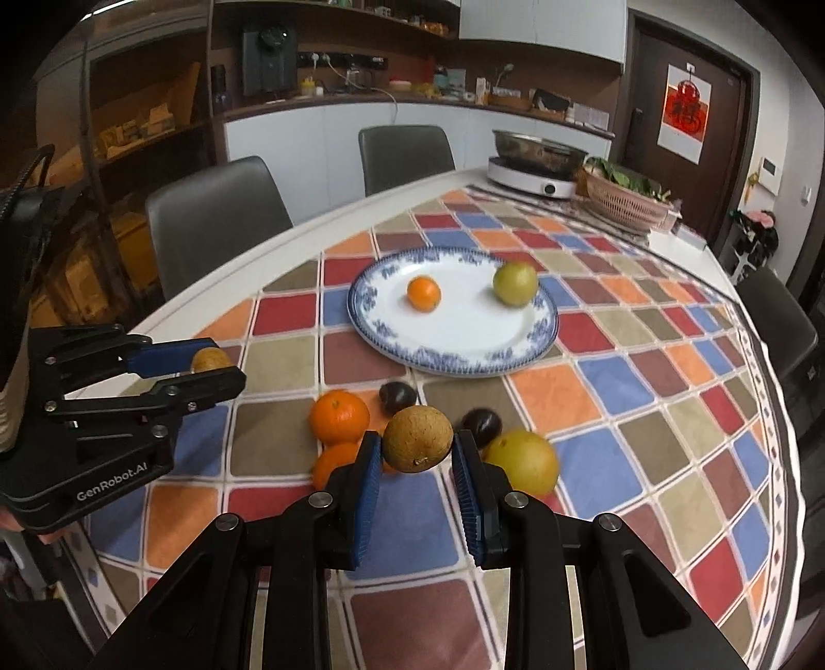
Question: In camera depth, does carrying the yellow-green fruit seen at column 528, row 459 to the orange seen at column 422, row 291 take it farther from the lens or closer to the lens?
Answer: Farther.

Question: With respect to the dark round fruit seen at column 396, row 396, does the orange seen at column 422, row 291 appear down or up in the frame?
Answer: Up.

Question: Someone wants to drag the dark round fruit seen at column 396, row 396 to the yellow-green fruit seen at column 528, row 459. Do they drag it right or left in the picture?
Answer: Right.

Question: Which way does the orange seen at column 422, row 291 have to go in the picture to reach the yellow-green fruit seen at column 528, row 459? Up or down?
Answer: Down.

Question: If the fingers spread to 8 cm, is the orange seen at column 422, row 291 narrow enough for them? Reply YES or NO.
Answer: YES.

